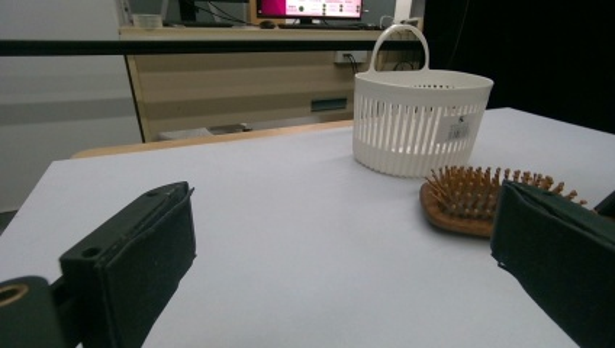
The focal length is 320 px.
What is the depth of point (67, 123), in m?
1.199
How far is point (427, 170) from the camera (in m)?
0.346
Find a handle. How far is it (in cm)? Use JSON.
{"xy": [396, 28], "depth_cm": 37.3}
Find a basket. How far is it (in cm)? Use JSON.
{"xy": [419, 106], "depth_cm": 30.9}
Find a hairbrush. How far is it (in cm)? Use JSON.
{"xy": [470, 215], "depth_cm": 25.4}
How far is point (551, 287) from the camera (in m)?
0.071
